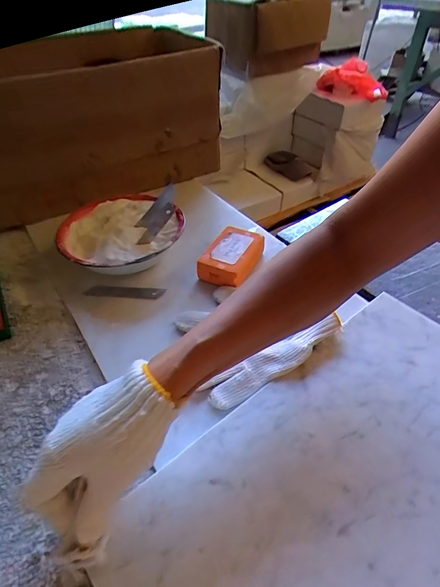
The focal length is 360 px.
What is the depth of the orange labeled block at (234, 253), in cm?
47.8
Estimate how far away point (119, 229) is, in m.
0.467
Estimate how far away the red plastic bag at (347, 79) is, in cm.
147.5
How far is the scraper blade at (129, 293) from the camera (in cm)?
45.9
